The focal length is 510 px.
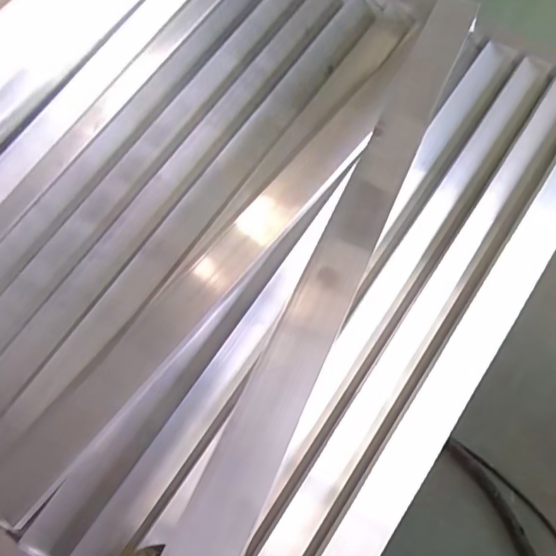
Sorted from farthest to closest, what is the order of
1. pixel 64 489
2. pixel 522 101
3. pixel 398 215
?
pixel 522 101
pixel 398 215
pixel 64 489

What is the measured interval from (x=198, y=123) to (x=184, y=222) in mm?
227

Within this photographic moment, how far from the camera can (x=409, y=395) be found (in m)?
0.801

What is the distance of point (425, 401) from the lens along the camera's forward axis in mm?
768

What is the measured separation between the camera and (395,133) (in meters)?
0.883

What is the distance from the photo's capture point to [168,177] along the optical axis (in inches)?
39.78

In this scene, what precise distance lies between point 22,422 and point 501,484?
39.31 inches

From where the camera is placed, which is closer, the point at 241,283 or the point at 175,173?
the point at 241,283

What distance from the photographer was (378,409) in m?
0.781

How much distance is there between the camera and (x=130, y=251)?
934mm

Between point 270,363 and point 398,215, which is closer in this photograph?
point 270,363

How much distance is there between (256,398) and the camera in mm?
598

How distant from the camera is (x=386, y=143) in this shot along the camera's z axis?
0.864 metres

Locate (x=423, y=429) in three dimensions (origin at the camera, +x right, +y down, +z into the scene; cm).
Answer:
(22.3, 23.5, 74.8)

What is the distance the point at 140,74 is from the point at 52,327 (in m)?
0.567

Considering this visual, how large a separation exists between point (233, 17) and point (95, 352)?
29.84 inches

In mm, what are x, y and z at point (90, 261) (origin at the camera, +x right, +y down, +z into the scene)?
(-330, -20, 936)

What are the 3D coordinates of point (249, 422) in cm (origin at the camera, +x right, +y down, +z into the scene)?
(-3.2, 17.0, 57.6)

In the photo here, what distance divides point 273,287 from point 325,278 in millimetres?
191

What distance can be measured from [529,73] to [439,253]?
0.444 m

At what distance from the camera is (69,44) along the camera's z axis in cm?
114.9

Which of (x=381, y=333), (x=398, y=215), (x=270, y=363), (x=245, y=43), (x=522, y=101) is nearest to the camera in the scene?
(x=270, y=363)

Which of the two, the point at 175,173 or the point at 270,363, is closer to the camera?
the point at 270,363
